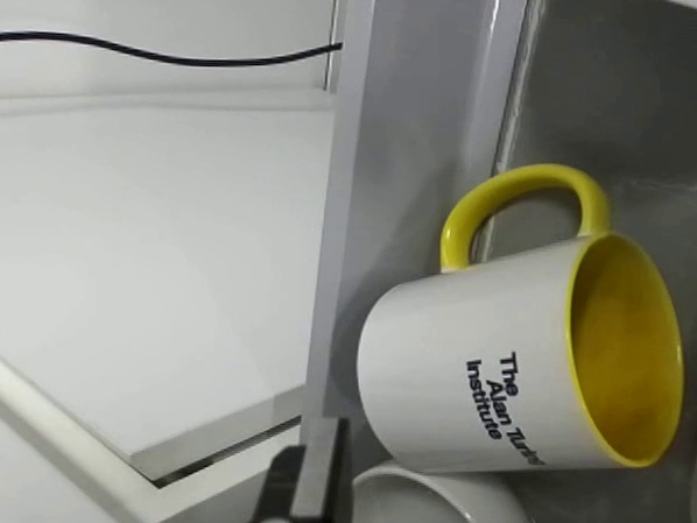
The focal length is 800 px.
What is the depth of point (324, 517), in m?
0.120
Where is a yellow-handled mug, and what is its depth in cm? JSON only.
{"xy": [520, 351], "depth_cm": 25.7}
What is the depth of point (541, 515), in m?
0.369
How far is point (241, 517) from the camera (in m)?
0.365
